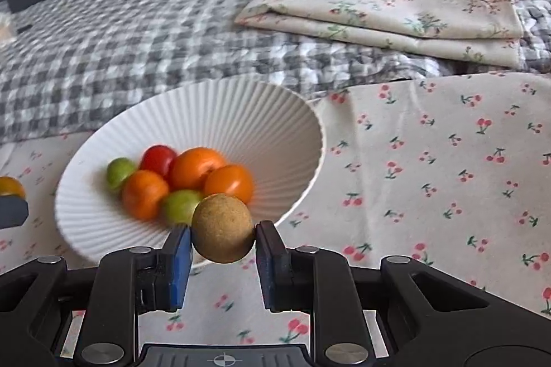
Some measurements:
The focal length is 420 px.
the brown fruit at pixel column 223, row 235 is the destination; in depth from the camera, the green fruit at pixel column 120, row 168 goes closer
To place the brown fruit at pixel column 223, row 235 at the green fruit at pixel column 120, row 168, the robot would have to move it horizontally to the left in the image.
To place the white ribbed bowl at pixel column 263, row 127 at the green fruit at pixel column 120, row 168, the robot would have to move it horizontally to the left in the image.
